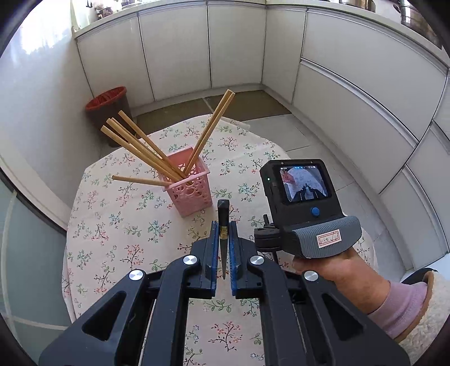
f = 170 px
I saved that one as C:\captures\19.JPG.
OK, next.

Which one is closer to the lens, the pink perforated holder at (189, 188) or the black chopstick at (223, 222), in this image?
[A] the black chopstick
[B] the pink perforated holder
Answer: [A]
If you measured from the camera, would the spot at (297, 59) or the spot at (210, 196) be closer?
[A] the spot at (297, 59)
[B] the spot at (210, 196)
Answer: [B]
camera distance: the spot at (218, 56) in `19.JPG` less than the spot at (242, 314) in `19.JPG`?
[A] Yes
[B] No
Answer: [B]
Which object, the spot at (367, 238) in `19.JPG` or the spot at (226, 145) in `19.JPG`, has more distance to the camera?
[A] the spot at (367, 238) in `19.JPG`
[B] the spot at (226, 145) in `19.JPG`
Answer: [B]
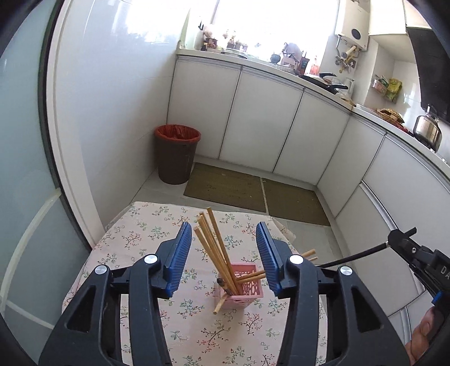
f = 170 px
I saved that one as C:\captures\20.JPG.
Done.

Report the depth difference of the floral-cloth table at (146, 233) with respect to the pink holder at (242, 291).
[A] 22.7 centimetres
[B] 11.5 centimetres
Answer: [B]
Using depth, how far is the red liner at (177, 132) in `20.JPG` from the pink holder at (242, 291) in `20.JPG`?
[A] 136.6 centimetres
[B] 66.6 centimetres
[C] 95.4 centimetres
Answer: [C]
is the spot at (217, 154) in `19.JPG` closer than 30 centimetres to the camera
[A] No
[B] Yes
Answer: [A]
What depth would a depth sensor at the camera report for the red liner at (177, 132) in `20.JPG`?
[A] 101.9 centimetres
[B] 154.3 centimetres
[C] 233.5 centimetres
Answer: [A]
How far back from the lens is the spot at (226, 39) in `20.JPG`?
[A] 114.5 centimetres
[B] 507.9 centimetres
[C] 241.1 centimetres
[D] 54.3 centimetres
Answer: [A]
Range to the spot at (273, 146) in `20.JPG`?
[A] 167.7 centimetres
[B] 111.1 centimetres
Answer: [B]
